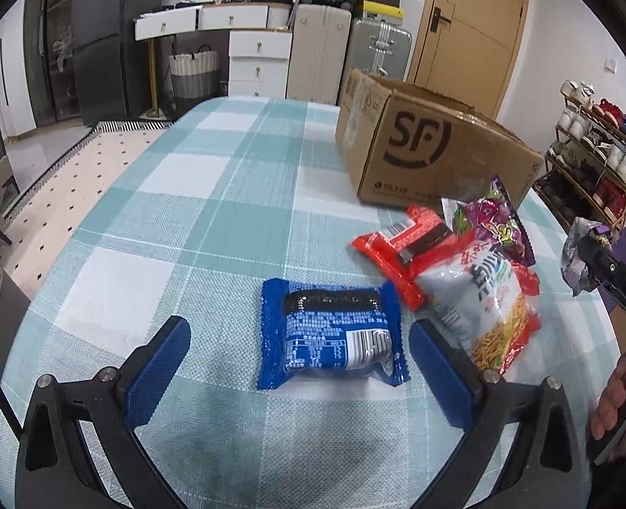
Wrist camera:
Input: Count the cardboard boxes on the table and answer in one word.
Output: One
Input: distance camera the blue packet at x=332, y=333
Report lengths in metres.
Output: 0.150m
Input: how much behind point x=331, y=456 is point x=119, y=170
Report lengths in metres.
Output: 1.108m
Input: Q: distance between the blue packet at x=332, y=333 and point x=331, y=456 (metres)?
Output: 0.081m
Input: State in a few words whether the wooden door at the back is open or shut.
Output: It is shut
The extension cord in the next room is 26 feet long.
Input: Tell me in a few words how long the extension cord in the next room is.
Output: 26 feet long
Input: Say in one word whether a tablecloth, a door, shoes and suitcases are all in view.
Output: Yes
